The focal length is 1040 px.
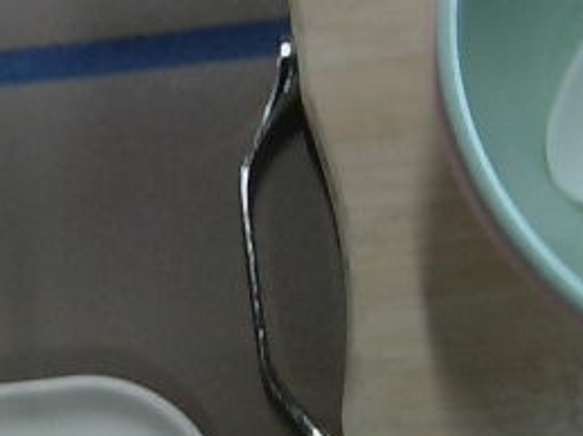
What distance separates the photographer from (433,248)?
256mm

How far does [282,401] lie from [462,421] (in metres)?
0.044

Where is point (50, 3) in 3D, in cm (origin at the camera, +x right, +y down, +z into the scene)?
(-6.5, -5.8, 27.5)

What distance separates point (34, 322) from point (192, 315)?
4.2cm

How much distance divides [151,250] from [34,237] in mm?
32

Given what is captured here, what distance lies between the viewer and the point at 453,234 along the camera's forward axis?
0.839ft

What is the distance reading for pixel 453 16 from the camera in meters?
0.191

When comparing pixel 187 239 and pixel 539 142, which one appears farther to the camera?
pixel 187 239

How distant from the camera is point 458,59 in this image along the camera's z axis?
190 mm

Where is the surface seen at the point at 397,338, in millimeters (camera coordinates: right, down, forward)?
(25, 28, 254)

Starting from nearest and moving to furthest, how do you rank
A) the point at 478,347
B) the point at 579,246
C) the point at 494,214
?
the point at 494,214, the point at 579,246, the point at 478,347

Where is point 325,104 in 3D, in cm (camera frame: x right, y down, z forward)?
(0.8, -2.8, 25.9)

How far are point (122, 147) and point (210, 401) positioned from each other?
0.070m

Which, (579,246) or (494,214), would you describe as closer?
(494,214)

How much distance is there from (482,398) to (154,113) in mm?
108

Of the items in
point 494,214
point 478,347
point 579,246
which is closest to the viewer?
point 494,214

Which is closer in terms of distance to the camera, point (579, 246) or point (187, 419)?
point (579, 246)

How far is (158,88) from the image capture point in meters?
0.274

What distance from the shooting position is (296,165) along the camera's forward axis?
0.892 ft

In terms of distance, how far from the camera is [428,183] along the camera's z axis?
0.257 meters

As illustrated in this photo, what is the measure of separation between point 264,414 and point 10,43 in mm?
120

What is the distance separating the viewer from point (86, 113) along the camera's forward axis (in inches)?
10.75

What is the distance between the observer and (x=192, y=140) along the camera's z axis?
27.3cm
